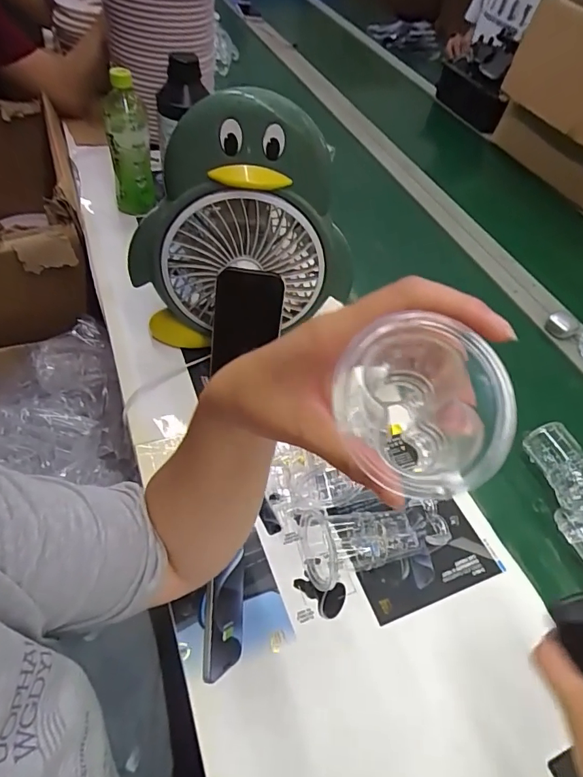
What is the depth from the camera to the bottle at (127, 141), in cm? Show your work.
Edges: (118, 66), (137, 217)
Real size across the view: about 23.9 cm
Size in the image = sqrt((137 - 118)^2 + (217 - 66)^2) = 152 px
Focal length: about 480 px
Depth = focal length * real size / size in the image = 480 * 23.9 / 152 = 75.5 cm
